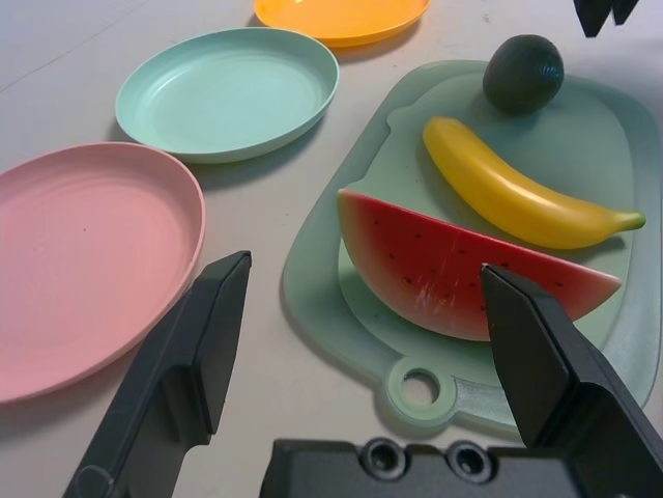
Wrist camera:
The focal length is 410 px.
Distance of the spot at (643, 172) from the lens? Tell me briefly.
Looks like 27.4 centimeters.
How far does the spot at (27, 370) lie from the point of view of this shot? Tell me briefly.
Around 21.4 centimeters.
how far away is the spot at (27, 370) from the spot at (68, 361)
Answer in a sentence.
The distance is about 2.2 centimeters.
distance the spot at (643, 172) and the spot at (579, 344)
Tell me briefly.
Approximately 25.8 centimeters.
